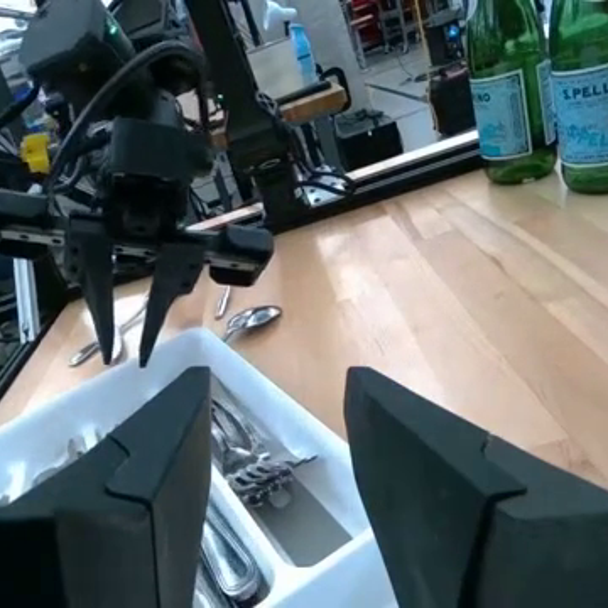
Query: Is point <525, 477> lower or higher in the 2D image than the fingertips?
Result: Lower.
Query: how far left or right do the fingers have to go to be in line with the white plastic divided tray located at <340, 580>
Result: Right by 36 mm.
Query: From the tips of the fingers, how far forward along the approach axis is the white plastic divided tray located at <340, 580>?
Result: Approximately 80 mm.
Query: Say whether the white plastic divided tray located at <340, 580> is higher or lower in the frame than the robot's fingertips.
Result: Lower.
